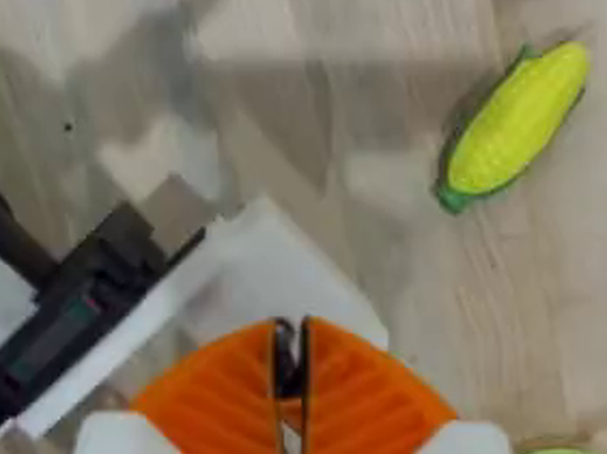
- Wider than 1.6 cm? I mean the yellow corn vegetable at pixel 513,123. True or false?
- true
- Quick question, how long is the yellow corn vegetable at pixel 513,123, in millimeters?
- 94 mm
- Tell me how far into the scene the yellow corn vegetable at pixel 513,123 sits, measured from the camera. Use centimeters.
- 35.4 cm
